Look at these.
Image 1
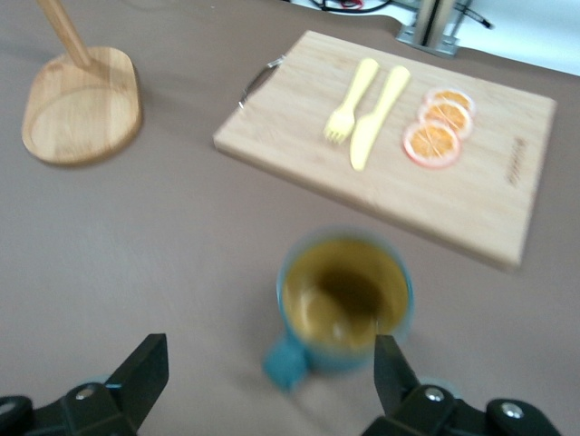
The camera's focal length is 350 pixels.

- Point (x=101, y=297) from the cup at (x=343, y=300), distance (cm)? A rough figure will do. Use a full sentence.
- The segment joining point (x=101, y=297) and the cup at (x=343, y=300) has a length of 22 centimeters.
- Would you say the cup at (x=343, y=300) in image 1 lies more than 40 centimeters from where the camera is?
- No.
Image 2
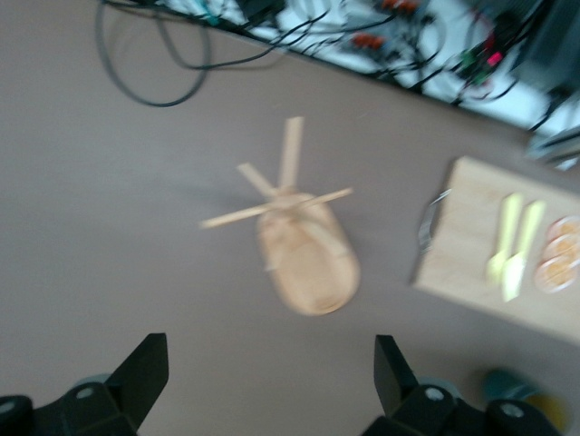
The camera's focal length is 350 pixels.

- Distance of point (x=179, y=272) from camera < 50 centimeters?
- No.
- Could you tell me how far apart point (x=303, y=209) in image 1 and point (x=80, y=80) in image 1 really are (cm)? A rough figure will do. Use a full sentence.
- In the real scene, point (x=303, y=209) in image 1 and point (x=80, y=80) in image 1 are separated by 36 centimeters, point to point.
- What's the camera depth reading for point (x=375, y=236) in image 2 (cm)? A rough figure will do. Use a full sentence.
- The picture puts point (x=375, y=236) in image 2 at a depth of 63 centimeters.
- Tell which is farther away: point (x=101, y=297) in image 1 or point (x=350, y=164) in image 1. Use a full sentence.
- Between point (x=101, y=297) in image 1 and point (x=350, y=164) in image 1, the one lying at greater depth is point (x=350, y=164) in image 1.
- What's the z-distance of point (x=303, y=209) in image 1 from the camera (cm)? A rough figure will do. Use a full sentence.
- The depth of point (x=303, y=209) in image 1 is 36 centimeters.
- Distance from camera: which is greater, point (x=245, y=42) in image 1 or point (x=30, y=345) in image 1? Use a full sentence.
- Between point (x=245, y=42) in image 1 and point (x=30, y=345) in image 1, the more distant from the lens is point (x=245, y=42) in image 1.
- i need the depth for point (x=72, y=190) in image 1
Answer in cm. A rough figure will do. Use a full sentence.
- Point (x=72, y=190) in image 1 sits 38 centimeters from the camera.
